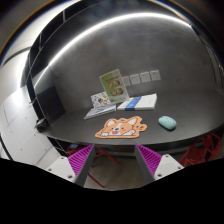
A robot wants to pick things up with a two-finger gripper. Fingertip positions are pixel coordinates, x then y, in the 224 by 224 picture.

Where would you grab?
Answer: [[164, 130], [178, 123]]

